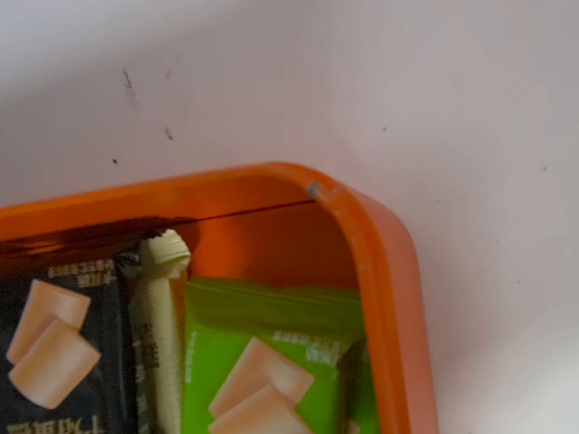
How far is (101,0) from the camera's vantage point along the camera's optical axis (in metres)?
0.172

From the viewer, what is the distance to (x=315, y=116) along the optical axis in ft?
0.456

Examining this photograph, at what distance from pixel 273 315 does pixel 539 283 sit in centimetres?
7.5

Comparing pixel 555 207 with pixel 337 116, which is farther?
pixel 337 116

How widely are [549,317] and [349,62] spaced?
0.309ft

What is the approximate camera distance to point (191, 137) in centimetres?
15.5

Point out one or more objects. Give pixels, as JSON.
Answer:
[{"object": "storage box", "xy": [368, 266]}]

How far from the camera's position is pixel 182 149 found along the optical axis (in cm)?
15.6

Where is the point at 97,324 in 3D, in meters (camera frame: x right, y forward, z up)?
(-0.047, 0.118, -0.026)

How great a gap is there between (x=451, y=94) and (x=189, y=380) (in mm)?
103

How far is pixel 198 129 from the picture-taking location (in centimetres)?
15.4

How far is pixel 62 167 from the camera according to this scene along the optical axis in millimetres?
175

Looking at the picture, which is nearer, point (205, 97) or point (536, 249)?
point (536, 249)

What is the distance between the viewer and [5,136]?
0.607 feet

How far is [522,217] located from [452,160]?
0.086 feet

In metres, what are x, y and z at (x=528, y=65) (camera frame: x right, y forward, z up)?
(0.069, 0.115, 0.041)

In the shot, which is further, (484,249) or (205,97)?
(205,97)

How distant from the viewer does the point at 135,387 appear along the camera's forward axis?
4.53 inches
